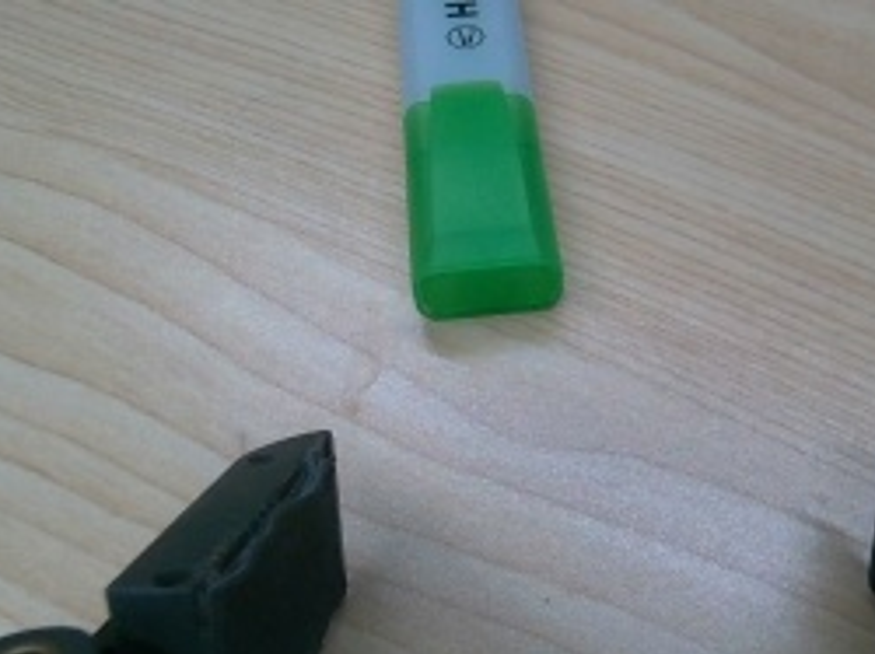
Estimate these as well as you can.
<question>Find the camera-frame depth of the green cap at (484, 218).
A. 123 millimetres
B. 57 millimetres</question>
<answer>A</answer>
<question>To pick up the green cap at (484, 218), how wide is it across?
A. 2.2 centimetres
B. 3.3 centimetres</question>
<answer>A</answer>
